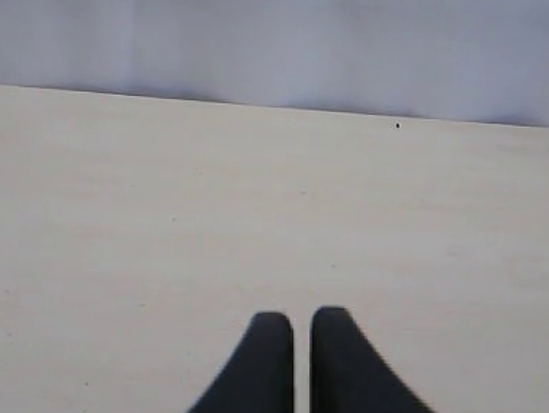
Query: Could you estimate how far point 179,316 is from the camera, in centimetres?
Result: 43.1 cm
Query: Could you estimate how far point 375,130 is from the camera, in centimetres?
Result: 67.8 cm
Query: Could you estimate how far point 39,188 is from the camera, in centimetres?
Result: 54.4 cm
